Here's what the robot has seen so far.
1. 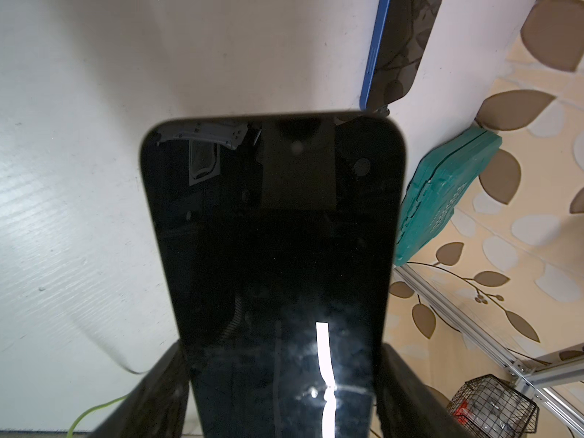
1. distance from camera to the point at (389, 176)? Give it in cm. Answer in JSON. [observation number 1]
{"estimate_cm": 6.8}
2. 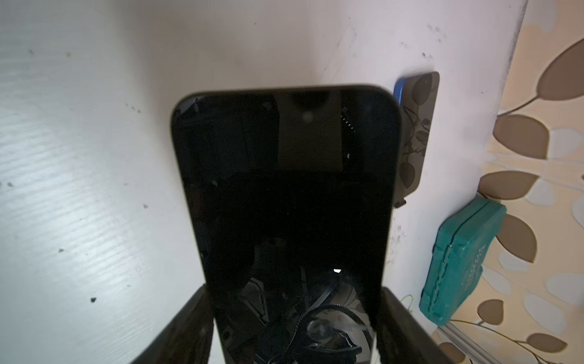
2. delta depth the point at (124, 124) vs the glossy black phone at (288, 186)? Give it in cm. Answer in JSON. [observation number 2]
{"estimate_cm": 4.1}
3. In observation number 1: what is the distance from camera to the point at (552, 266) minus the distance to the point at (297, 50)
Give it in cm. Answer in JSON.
{"estimate_cm": 35.6}
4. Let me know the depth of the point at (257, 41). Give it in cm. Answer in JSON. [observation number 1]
{"estimate_cm": 13.7}
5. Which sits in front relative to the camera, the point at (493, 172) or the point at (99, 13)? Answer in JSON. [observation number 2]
{"estimate": "point at (99, 13)"}
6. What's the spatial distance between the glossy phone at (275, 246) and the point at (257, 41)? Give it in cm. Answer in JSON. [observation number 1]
{"estimate_cm": 12.0}
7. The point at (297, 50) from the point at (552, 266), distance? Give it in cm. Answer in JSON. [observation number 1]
{"estimate_cm": 65.9}
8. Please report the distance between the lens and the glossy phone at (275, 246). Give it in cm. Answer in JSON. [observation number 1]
{"estimate_cm": 7.5}
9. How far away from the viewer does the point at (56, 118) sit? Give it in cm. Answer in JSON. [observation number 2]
{"estimate_cm": 10.1}
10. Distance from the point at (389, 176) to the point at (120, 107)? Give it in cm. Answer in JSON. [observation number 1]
{"estimate_cm": 12.2}
